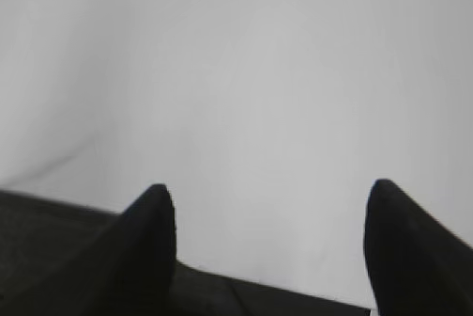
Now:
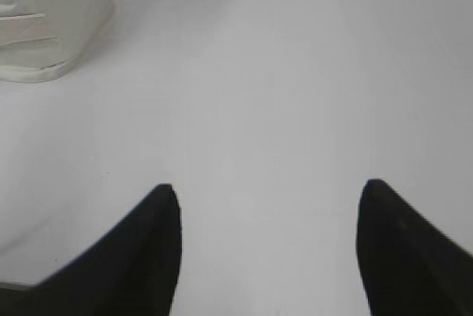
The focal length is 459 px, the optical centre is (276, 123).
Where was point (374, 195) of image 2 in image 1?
on the gripper
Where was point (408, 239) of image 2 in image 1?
on the gripper
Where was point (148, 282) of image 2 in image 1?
on the gripper
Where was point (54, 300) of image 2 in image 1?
on the gripper
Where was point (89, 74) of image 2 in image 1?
out of view
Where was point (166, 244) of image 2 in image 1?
on the gripper
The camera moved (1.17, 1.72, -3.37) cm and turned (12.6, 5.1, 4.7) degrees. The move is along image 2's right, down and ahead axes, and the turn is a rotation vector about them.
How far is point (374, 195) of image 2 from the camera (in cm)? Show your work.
Match in image 1: it moves with the camera, so can't triangulate
Depth by eye: about 10.7 cm
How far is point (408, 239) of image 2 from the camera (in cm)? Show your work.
Match in image 1: it moves with the camera, so can't triangulate
Depth by eye: about 8.8 cm
